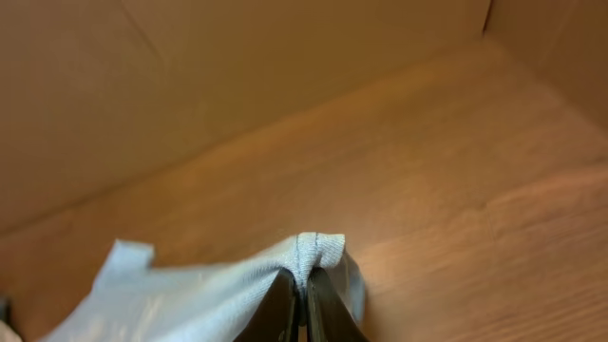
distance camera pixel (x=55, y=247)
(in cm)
It's roughly 72.8 centimeters from the lens.
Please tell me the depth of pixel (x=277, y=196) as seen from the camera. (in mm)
Close to 646 millimeters.
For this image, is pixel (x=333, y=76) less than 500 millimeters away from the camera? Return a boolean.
False
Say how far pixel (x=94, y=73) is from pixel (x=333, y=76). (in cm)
They're about 46.5 centimeters apart.
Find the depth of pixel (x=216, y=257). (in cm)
Maybe 60.8 centimeters.
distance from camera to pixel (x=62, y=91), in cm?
It's roughly 53.4 centimeters from the lens.
